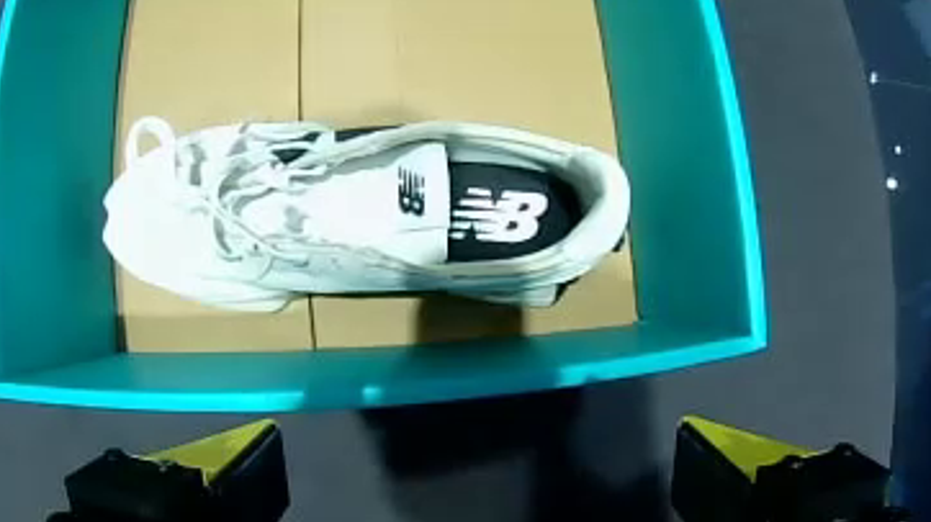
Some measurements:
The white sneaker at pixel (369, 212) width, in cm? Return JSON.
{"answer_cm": 7.5}

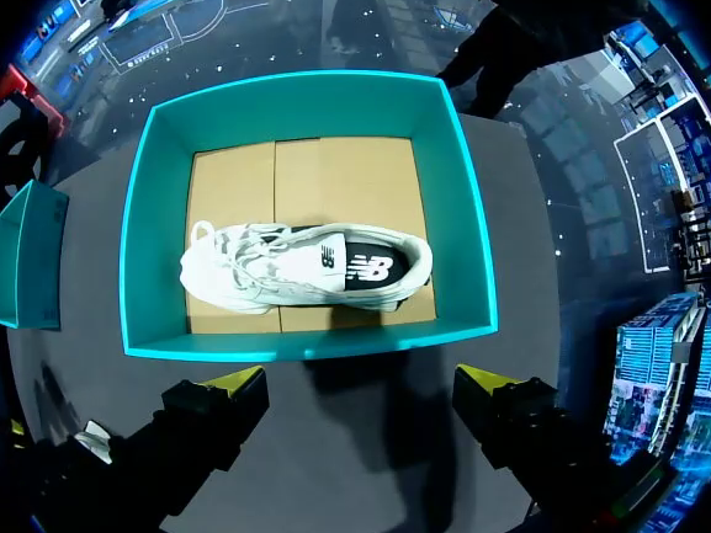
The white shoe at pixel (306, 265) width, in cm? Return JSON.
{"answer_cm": 7.6}

